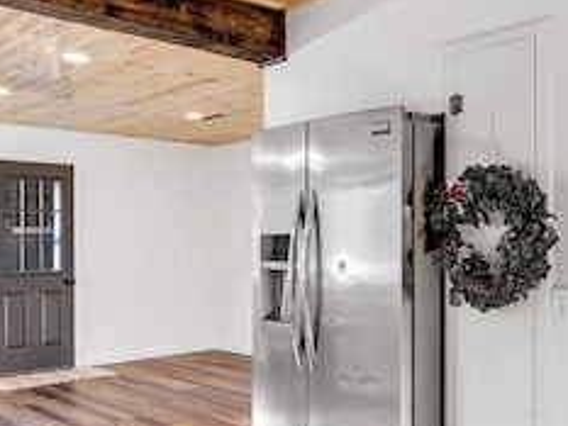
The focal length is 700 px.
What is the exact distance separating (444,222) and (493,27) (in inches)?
30.7

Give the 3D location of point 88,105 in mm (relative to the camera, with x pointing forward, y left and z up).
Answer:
(6070, 1647, 903)

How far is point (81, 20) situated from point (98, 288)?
17.0ft

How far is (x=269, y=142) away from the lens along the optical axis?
3.32 metres

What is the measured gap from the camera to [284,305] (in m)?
3.21

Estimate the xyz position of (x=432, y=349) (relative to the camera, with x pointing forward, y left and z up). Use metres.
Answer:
(2.85, -0.62, -0.57)

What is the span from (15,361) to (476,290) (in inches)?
231

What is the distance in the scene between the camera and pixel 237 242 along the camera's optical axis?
27.8 feet

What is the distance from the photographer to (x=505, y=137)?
105 inches

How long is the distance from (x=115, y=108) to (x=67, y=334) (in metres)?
2.70

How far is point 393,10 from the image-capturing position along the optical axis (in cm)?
309

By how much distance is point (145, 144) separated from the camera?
813 cm

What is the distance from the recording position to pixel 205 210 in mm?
8685

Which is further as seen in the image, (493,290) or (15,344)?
(15,344)

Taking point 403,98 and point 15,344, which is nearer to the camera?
point 403,98

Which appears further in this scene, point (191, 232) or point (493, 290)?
point (191, 232)

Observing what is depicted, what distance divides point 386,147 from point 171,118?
4234 millimetres

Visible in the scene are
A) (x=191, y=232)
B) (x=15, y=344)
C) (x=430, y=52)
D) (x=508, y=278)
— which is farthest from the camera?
(x=191, y=232)

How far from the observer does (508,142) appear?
105 inches

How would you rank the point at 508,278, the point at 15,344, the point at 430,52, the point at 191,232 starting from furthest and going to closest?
1. the point at 191,232
2. the point at 15,344
3. the point at 430,52
4. the point at 508,278

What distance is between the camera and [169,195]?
329 inches

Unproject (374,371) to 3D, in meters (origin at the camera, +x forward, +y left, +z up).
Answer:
(2.82, -0.37, -0.65)

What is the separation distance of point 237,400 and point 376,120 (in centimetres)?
392
